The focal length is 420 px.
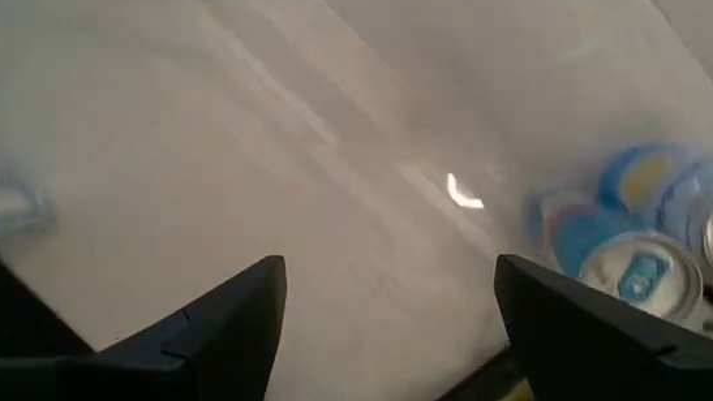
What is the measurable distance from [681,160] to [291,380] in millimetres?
356

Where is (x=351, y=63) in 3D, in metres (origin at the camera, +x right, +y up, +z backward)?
(-0.004, 0.108, -0.333)

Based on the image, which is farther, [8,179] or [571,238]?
[8,179]

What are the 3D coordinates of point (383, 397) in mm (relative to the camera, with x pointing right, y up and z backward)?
(25, -184, -395)

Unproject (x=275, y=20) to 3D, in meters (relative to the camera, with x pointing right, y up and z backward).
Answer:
(-0.064, 0.143, -0.335)

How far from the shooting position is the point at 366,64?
33.2 cm

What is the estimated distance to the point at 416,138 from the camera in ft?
1.11

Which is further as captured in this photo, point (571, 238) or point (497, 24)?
point (497, 24)

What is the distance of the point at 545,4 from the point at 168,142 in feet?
1.05

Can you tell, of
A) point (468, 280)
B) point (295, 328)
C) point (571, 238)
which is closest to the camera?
point (571, 238)

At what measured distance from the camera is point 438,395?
0.39 meters

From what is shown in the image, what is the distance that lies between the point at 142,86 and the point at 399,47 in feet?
0.73

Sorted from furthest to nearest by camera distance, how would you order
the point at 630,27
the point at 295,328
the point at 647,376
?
1. the point at 295,328
2. the point at 630,27
3. the point at 647,376

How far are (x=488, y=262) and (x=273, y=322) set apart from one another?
28.7cm

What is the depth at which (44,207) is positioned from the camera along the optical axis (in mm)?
406

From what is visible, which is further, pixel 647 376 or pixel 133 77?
pixel 133 77

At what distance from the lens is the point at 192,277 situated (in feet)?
1.31

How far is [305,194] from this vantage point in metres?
0.36

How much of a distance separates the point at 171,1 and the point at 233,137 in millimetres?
120

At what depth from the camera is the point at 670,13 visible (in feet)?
0.95

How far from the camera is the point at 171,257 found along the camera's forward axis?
39.7 cm

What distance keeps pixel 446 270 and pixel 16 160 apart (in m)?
0.41

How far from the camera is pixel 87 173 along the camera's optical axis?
390 millimetres
